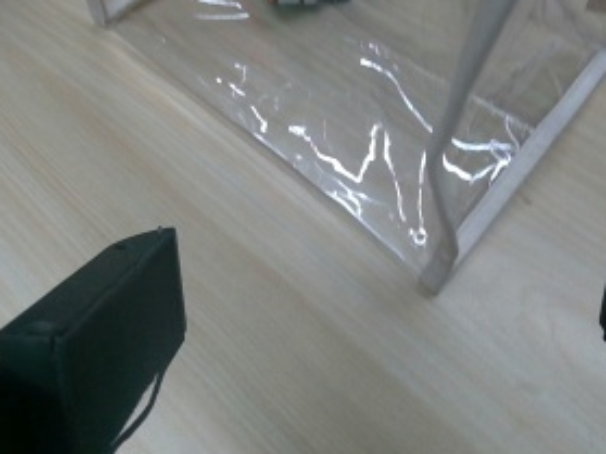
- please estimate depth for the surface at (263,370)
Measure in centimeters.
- 19.4 cm.
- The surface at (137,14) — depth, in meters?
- 0.291 m.
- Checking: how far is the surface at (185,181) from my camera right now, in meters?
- 0.236 m.
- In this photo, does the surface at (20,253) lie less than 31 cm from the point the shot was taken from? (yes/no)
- Yes.
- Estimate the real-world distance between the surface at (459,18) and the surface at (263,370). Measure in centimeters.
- 23.9 cm.
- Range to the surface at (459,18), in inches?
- 11.2 in.
